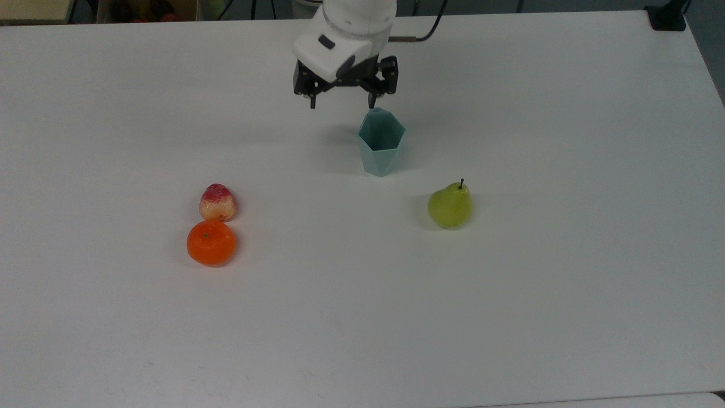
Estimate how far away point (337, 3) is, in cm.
56.4
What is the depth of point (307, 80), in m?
0.745
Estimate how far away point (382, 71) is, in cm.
72.2
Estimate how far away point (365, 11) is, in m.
0.557
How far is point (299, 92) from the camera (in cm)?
73.7
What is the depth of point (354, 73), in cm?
66.9
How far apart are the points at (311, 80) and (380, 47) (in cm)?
15.5
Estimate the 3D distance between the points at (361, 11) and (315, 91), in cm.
20.1
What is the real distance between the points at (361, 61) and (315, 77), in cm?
11.8
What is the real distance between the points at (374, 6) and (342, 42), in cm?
6.0
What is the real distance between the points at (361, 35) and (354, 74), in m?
0.084
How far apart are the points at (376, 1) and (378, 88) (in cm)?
22.1
